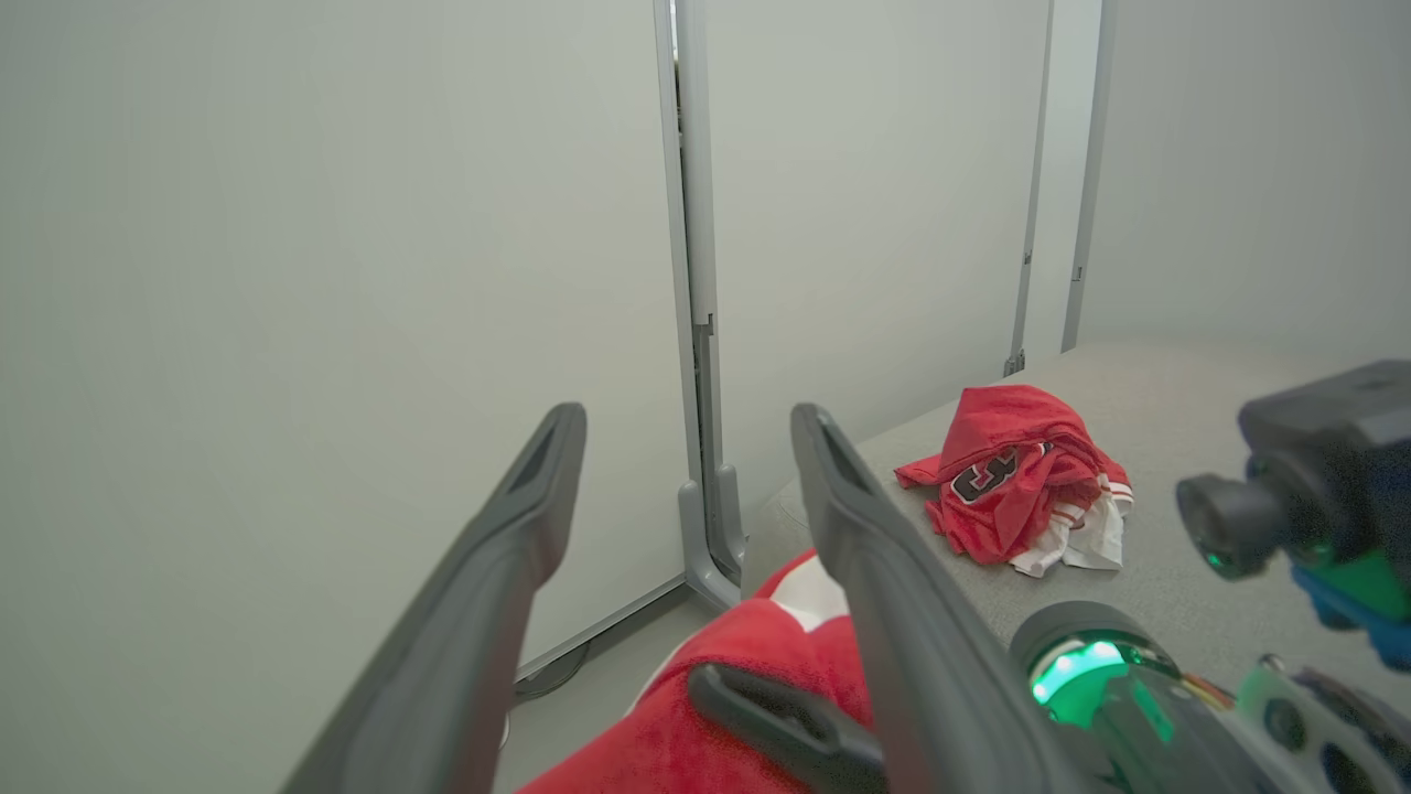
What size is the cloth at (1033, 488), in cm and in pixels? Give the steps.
True size ≈ 13.6 cm
Edges: (973, 557), (1085, 429)
Size in pixels = √((1085 - 973)² + (557 - 429)²) = 170 px
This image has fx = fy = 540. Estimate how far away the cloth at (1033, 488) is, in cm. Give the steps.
Depth = focal length · true size / size in pixels = 540 · 13.6 / 170 = 43.2 cm
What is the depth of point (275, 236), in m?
0.483
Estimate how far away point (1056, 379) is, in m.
0.855
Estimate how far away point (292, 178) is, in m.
0.482
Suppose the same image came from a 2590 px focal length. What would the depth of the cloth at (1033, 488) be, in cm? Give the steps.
Depth = focal length · true size / size in pixels = 2590 · 13.6 / 170 = 207.2 cm
